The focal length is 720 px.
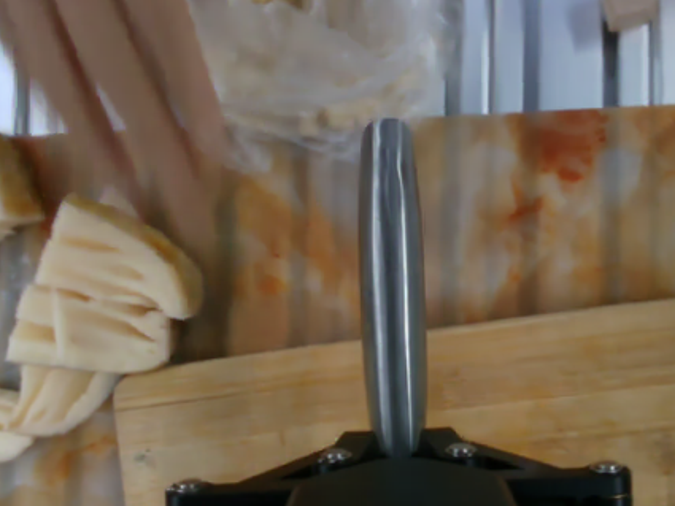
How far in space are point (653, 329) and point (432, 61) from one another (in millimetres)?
168

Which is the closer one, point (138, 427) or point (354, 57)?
point (354, 57)

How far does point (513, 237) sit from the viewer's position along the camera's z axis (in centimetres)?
35.8

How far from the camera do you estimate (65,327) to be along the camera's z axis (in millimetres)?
354

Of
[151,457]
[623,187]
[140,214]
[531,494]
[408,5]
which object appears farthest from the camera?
[140,214]

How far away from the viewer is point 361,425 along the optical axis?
352 mm

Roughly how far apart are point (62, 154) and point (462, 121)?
0.730 feet

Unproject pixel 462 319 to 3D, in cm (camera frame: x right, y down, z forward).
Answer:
(6.4, 3.4, 36.2)

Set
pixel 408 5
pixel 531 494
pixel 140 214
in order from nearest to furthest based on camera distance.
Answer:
pixel 531 494 → pixel 408 5 → pixel 140 214

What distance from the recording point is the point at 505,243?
35.9 cm

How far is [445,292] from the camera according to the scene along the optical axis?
36.4 centimetres

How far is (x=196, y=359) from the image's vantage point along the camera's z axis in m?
0.39

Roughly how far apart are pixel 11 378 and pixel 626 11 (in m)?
0.38

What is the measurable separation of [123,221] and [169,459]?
0.400 ft

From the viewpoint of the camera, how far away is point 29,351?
1.156ft

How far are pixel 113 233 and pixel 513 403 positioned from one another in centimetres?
21.0

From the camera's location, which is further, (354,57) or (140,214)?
(140,214)

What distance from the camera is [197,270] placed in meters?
0.39

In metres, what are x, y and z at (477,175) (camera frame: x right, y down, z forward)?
(0.072, -0.040, 0.365)

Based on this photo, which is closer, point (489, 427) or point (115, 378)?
point (489, 427)

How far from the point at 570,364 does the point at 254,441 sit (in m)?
0.16

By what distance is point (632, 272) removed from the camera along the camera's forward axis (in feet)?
1.13

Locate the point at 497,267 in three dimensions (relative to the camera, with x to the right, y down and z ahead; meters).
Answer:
(0.082, 0.007, 0.359)
